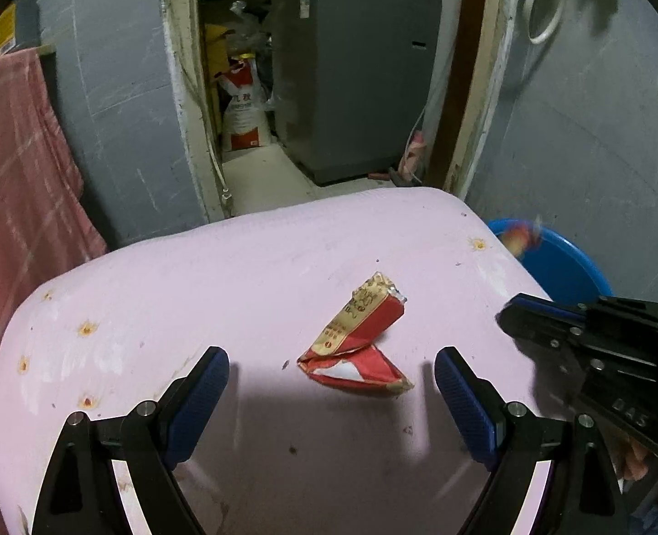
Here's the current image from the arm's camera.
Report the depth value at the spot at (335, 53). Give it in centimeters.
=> ~68.0 centimeters
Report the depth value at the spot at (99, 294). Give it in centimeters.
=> ~14.2 centimeters
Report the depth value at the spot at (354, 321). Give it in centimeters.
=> ~10.9 centimeters
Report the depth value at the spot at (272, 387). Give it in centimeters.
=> ~12.1 centimeters
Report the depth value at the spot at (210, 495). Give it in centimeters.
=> ~8.3 centimeters
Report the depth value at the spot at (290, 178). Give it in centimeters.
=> ~113.2 centimeters
